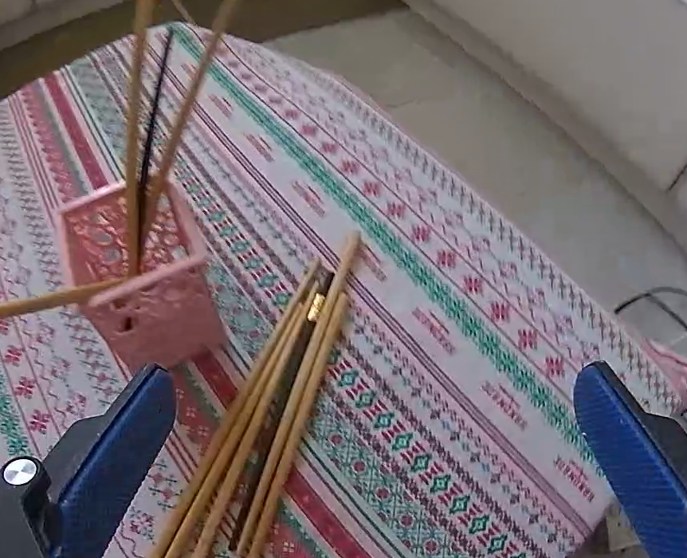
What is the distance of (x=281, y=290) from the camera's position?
1.141 feet

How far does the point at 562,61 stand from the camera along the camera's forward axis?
74.0cm

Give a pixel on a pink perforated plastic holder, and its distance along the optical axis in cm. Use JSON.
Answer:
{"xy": [139, 281], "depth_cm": 22.6}

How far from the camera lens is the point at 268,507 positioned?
26.6cm

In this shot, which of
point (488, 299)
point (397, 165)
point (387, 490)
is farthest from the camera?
point (397, 165)

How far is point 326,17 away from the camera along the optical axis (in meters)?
1.024

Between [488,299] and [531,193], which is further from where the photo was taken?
[531,193]

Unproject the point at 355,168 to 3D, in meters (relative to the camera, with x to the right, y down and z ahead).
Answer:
(0.009, -0.094, 0.412)

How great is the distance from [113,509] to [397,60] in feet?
3.322

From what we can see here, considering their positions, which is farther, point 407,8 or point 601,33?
point 407,8

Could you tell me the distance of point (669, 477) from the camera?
66mm

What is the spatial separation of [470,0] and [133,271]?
0.881 m

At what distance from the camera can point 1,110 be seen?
0.417 metres

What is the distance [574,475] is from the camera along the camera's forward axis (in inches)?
11.19

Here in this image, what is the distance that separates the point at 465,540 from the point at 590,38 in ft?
2.475

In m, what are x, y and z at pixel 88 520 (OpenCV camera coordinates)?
(-0.045, 0.043, 0.071)

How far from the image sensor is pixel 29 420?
0.914ft

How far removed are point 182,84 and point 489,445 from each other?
43.5 cm
